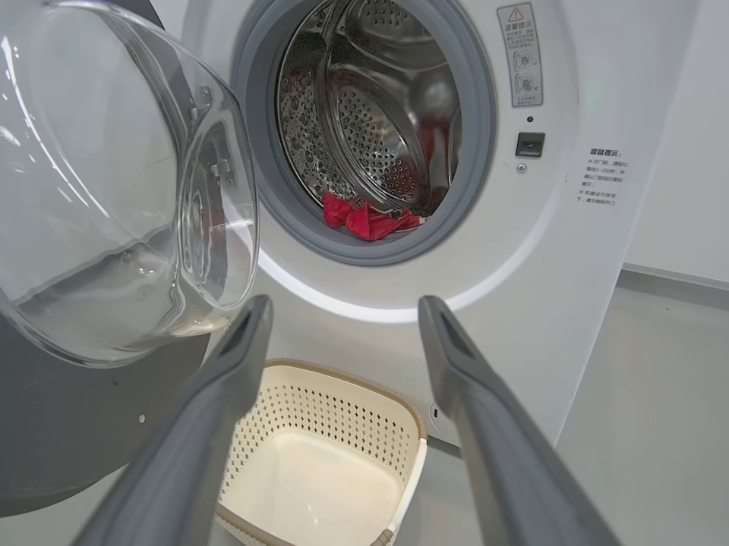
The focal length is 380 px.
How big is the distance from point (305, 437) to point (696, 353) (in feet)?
2.423

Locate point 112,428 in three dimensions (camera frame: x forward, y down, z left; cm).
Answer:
(24.0, 10.8, 17.4)

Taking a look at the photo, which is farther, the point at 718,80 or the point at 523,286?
the point at 718,80

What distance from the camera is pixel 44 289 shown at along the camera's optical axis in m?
0.180

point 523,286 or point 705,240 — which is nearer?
point 523,286

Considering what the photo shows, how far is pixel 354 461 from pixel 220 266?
1.302 feet

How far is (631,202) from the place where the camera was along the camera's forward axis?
0.304 m

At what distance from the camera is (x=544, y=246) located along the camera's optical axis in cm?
34.9

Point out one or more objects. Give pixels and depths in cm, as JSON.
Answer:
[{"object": "cream basket", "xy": [330, 395], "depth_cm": 53.3}, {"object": "white washing machine", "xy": [550, 251], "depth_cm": 34.9}]

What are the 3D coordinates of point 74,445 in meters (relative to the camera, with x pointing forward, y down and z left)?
(0.207, 0.105, 0.175)

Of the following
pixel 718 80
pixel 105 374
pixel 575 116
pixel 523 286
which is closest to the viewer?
pixel 105 374

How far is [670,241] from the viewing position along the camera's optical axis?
0.810 m

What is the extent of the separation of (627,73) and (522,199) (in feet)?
0.388

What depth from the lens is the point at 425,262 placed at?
1.421 feet

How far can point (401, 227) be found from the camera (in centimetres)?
53.1

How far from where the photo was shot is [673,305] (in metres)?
0.854

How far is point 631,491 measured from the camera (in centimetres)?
52.0

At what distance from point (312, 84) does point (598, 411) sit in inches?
29.34
